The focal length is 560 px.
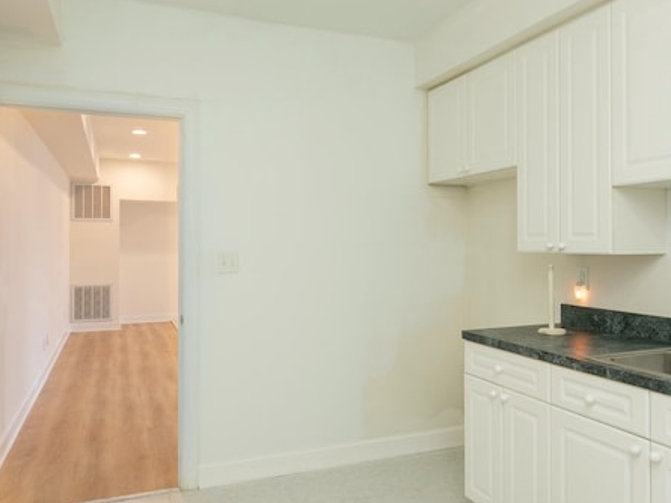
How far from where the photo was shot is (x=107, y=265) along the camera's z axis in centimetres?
915

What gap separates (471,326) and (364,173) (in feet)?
4.06

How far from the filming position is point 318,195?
335 cm

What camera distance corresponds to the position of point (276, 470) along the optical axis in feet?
10.5

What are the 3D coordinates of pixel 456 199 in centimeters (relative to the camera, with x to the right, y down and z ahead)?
(80, -34, 367)

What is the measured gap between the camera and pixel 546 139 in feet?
8.40

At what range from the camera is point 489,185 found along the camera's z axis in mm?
3473

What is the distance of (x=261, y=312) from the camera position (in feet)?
10.6

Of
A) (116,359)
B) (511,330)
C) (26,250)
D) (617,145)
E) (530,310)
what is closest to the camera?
(617,145)

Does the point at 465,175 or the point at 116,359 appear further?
the point at 116,359

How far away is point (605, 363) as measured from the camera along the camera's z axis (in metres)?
1.85

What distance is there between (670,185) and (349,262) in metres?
1.79

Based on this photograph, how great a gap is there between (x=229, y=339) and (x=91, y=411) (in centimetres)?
212

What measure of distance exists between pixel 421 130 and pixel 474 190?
0.52m

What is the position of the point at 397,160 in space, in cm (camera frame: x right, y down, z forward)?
(39, -57, 353)

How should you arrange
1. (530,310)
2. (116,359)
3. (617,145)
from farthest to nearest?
(116,359) → (530,310) → (617,145)

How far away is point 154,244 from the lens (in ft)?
33.3

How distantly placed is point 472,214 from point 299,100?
133cm

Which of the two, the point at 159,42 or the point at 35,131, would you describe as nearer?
the point at 159,42

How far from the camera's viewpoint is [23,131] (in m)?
4.60

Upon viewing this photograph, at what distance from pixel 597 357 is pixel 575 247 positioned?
0.61 metres

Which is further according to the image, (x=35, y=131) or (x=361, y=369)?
(x=35, y=131)

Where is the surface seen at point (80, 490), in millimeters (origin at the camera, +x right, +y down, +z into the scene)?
(-1393, 1310, 3058)
